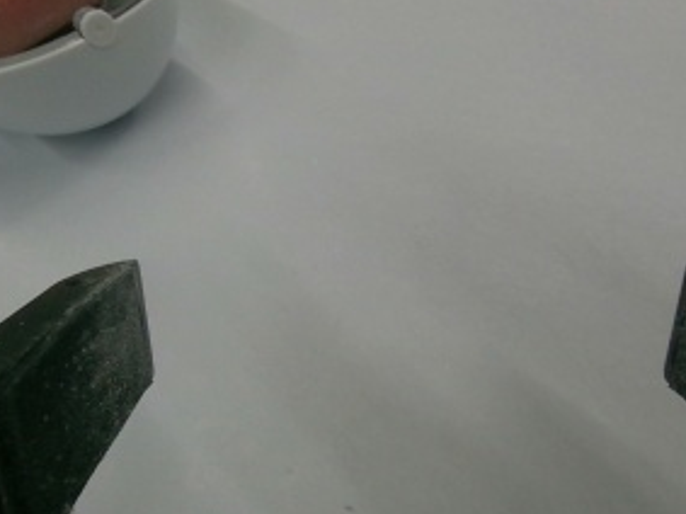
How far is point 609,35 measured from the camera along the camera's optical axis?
19.1 centimetres

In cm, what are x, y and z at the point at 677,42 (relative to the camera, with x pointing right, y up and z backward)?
(12.1, 7.8, -18.4)

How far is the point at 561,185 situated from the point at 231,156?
4.21 inches

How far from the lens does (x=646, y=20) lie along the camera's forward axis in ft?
0.634

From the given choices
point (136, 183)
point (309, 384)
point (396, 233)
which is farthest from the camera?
point (136, 183)

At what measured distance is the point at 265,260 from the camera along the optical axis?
15.4 cm

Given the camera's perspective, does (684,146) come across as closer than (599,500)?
No

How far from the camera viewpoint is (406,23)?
212 mm

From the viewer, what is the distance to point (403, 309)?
5.47 inches

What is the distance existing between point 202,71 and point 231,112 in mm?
31

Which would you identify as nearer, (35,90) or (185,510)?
(185,510)

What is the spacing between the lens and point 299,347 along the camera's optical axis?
0.450 ft

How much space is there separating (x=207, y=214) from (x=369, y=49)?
0.307ft

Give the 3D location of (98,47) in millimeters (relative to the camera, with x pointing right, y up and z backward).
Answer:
(-69, 60, -151)

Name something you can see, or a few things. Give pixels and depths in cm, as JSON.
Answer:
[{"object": "dish", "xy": [59, 90], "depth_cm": 15.6}]

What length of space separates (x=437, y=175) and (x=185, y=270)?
0.267 ft

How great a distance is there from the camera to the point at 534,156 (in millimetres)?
162

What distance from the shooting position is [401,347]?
0.133 m
